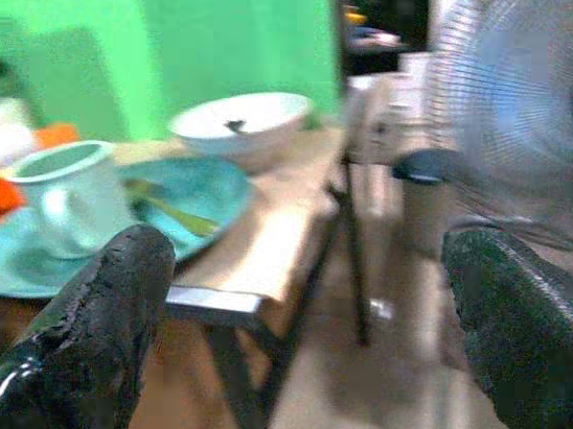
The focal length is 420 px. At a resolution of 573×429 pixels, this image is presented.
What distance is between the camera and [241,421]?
0.42 m

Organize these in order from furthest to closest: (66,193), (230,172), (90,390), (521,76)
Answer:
(521,76), (230,172), (66,193), (90,390)

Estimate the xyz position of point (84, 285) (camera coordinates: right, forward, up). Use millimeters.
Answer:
(-33, 68, -11)

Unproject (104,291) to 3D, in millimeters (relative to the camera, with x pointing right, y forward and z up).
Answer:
(-29, 68, -13)

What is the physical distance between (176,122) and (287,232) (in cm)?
22.3

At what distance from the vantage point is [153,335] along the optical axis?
87 millimetres

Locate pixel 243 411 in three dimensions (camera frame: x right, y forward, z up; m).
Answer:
(-0.042, 0.416, -0.194)

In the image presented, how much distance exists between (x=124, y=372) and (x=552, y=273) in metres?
0.07

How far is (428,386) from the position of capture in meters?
0.90

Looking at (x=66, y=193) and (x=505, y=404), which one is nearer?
(x=505, y=404)

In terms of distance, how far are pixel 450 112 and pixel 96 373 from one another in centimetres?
63.1

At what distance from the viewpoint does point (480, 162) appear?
62.2cm

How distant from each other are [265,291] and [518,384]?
0.22 m

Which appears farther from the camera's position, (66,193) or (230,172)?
(230,172)

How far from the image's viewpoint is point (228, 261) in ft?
1.05

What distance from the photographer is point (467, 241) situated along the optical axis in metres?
0.09

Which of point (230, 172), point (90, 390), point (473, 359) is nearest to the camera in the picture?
point (90, 390)

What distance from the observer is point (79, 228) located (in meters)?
0.33

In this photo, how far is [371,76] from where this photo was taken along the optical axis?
85.1 centimetres

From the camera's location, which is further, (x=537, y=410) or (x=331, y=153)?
(x=331, y=153)

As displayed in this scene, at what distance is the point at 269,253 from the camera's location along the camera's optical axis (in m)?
0.32

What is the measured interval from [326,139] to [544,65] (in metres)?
0.28

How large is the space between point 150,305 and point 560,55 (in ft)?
1.94
